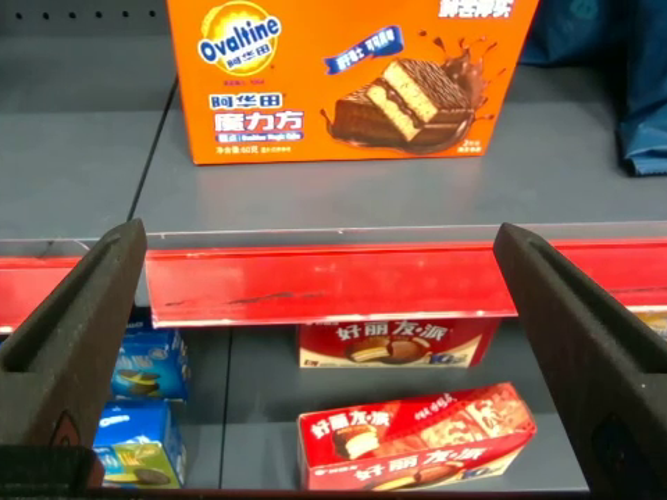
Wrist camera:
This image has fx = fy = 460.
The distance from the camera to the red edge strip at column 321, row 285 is 24.0 cm.
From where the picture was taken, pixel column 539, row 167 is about 29.5 cm away.
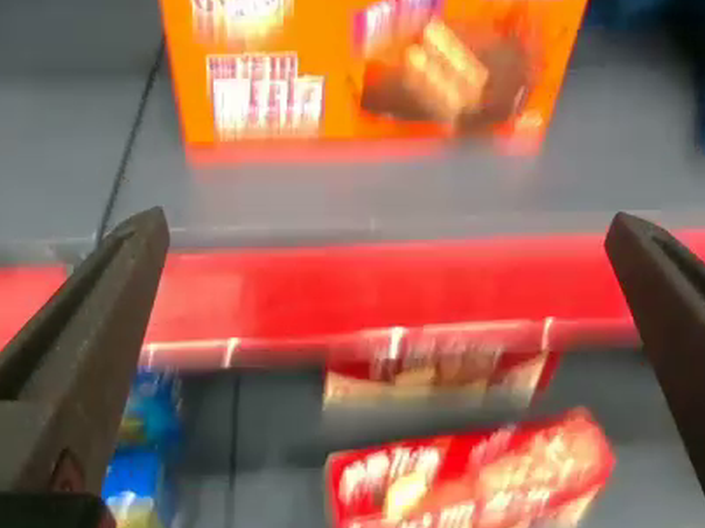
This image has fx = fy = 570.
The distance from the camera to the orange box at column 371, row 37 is 24.5 cm.
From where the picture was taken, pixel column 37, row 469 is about 6.9 cm away.
